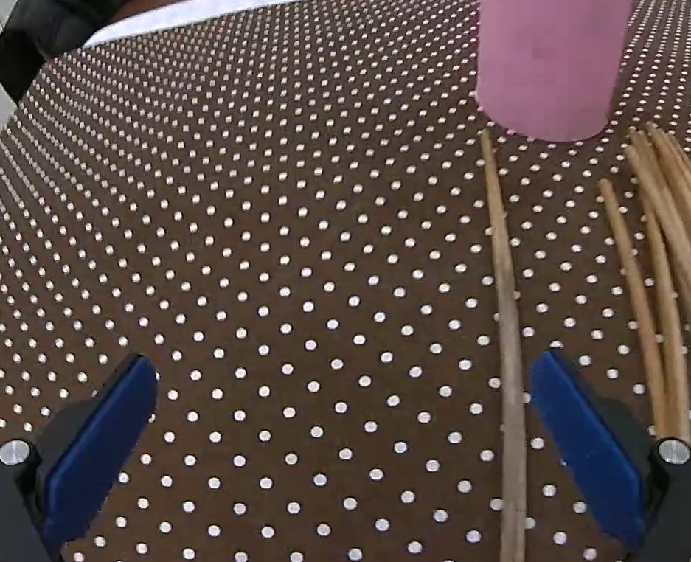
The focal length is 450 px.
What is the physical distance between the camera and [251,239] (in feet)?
0.629

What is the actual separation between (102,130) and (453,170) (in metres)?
0.231

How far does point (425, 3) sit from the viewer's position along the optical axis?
33.1cm

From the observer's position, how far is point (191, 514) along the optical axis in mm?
125

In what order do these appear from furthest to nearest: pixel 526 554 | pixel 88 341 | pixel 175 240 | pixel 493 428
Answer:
pixel 175 240, pixel 88 341, pixel 493 428, pixel 526 554

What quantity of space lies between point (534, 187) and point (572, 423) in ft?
0.435

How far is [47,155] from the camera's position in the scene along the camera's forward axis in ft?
0.848

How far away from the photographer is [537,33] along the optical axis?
6.66 inches

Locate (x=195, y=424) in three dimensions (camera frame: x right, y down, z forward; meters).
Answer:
(-0.051, 0.050, 0.145)

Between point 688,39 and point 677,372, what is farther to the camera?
point 688,39

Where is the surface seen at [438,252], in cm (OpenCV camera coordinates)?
(3.7, -1.1, 17.8)

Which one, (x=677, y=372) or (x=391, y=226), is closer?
(x=677, y=372)

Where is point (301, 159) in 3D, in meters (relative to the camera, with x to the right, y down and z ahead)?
(-0.022, -0.060, 0.218)

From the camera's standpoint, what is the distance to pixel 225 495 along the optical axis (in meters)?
0.129

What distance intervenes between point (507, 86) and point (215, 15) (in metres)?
0.311

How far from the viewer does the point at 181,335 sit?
6.55 inches

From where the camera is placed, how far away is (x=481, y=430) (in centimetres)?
13.4

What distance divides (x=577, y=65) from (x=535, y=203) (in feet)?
0.230

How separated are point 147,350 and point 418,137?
0.535 ft

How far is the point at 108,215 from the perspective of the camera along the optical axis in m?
0.209

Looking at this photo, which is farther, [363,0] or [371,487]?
[363,0]

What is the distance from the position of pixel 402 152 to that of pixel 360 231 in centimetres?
5.4

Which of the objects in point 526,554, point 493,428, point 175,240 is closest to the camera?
point 526,554
